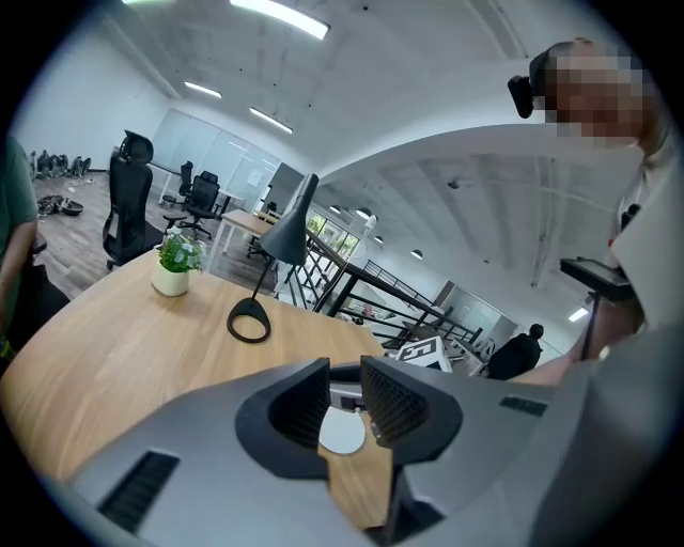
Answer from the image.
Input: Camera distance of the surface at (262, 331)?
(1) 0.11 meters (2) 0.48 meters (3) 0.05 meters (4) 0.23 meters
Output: 2
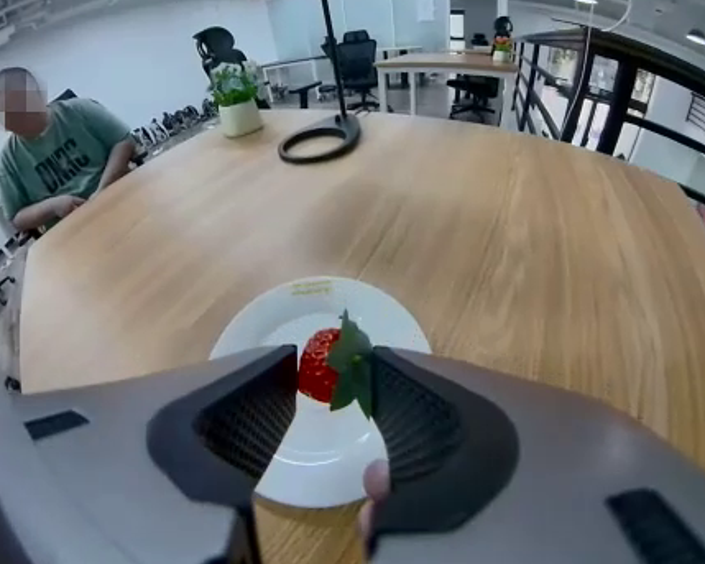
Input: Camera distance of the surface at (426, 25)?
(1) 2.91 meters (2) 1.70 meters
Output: 1
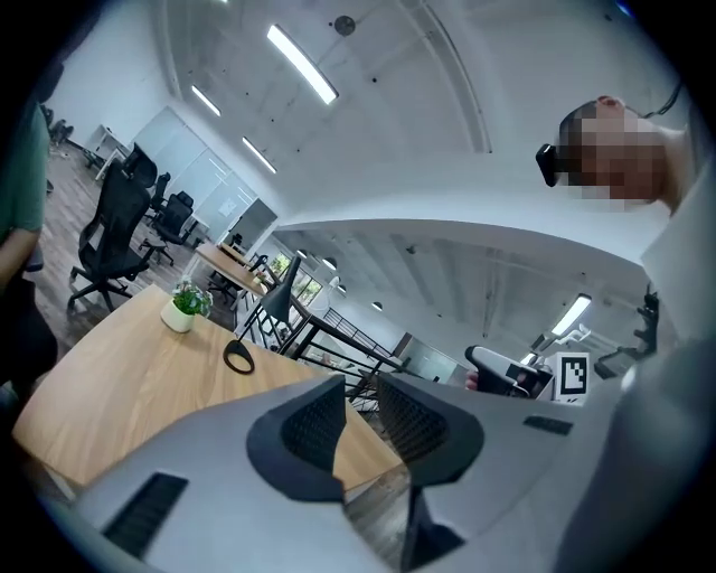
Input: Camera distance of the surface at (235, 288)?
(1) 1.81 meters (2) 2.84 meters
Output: 2
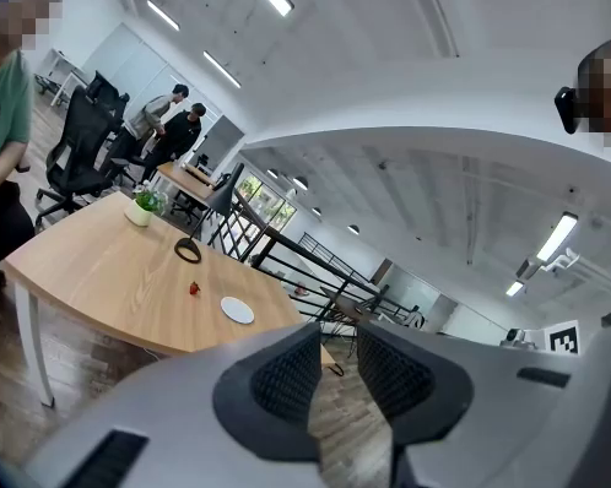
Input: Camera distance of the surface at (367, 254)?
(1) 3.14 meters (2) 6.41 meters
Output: 2
